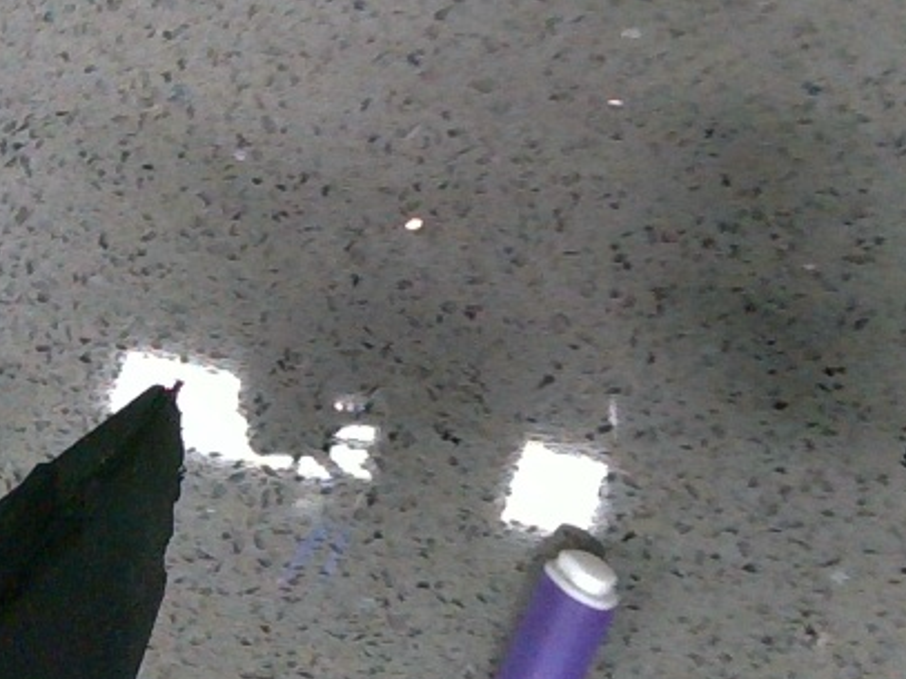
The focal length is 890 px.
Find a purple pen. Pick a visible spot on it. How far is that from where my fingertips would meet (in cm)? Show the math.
Where the fingertips would meet: at (533, 410), depth: about 10.2 cm
Purple pen: at (553, 648), depth: about 16.3 cm
Ahead = object depth - fingertip depth = 16.3 - 10.2 = 6.1 cm
Right of the fingertips: about 0.9 cm
Down from the fingertips: about 5.7 cm
Distance = sqrt(ahead^2 + right^2 + down^2) = sqrt(6.1^2 + 0.9^2 + 5.7^2) = 8.4 cm
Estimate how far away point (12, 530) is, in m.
0.074
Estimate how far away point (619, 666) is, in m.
0.173
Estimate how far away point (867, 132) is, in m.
0.177
